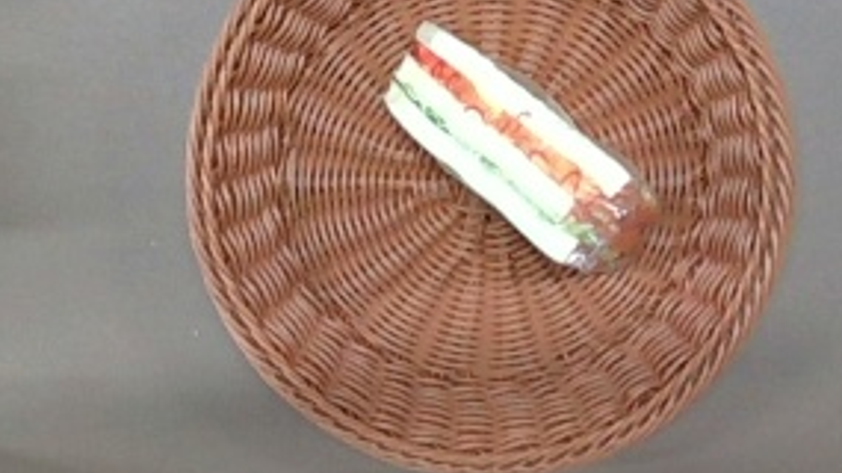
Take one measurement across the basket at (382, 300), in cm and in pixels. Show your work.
True size ≈ 28.9 cm
Opposite edges: (190, 169), (793, 169)
Size in pixels = 793 - 190 = 603 px
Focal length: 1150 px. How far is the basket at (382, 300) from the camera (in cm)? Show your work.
Depth = focal length × true size / size in pixels = 1150 × 28.9 / 603 = 55.1 cm
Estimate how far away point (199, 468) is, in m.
0.639
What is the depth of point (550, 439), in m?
0.584
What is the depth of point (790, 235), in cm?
61.1
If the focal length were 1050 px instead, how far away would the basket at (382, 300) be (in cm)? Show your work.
Depth = focal length × true size / size in pixels = 1050 × 28.9 / 603 = 50.3 cm
